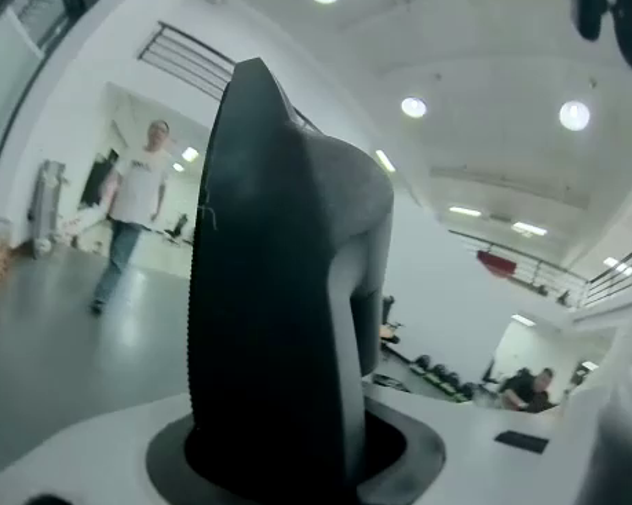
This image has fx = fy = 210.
In camera coordinates, pixel <138, 352> has a depth of 1.09 m.
The vector from pixel <317, 99> to pixel <105, 303> has a length of 5.06 m.
Between pixel <353, 132> and pixel <322, 120>, the one more in the foreground is pixel <322, 120>.
